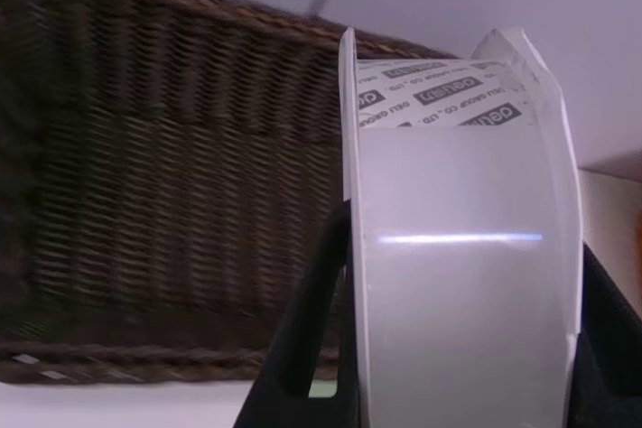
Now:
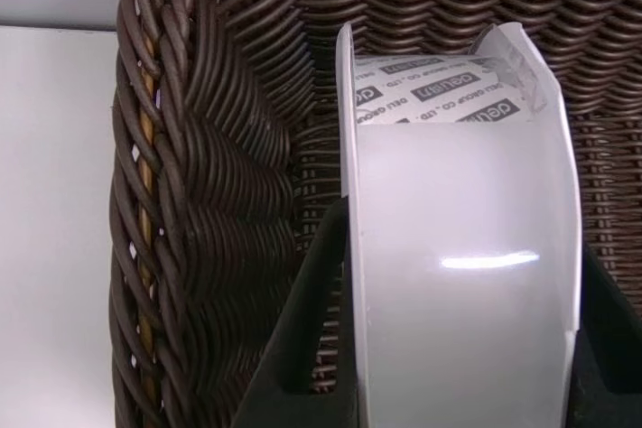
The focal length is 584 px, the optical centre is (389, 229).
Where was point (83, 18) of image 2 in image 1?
out of view
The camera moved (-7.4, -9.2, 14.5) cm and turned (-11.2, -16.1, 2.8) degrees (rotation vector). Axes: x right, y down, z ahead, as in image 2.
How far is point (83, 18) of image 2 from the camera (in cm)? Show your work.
Match in image 1: out of view, so can't triangulate
Estimated depth ~ 23.3 cm
